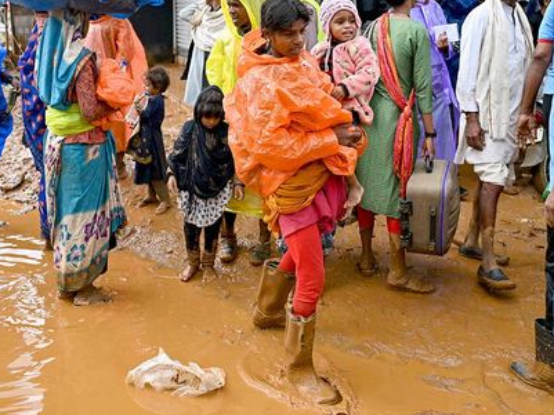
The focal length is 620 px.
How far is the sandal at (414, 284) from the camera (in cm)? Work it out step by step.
Opposite edges: (387, 282), (434, 286)
Physical span ~ 30.5 cm
Apparent span = sqrt((434 - 387)**2 + (286 - 282)**2) = 47 px
Depth = focal length * physical span / apparent span = 620 * 30.5 / 47 = 402.3 cm
